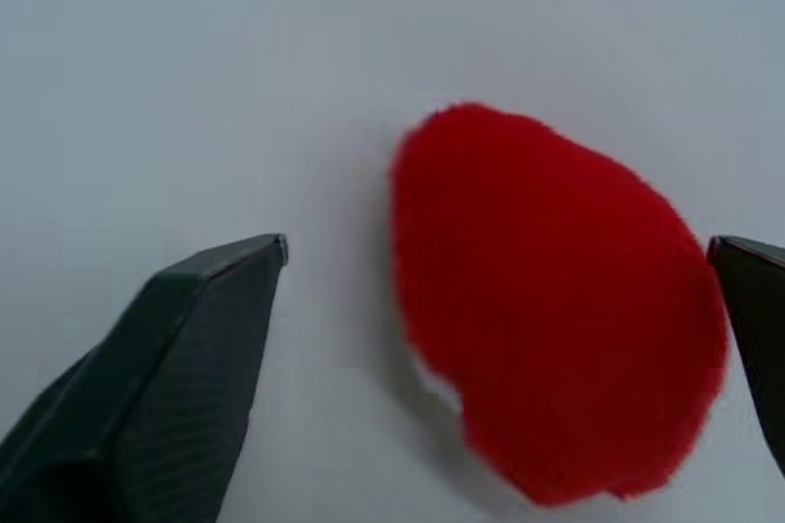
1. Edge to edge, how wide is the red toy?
That'd be about 2.0 inches.
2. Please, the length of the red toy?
Around 3.0 inches long.
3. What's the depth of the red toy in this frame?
I'd estimate 3.7 inches.
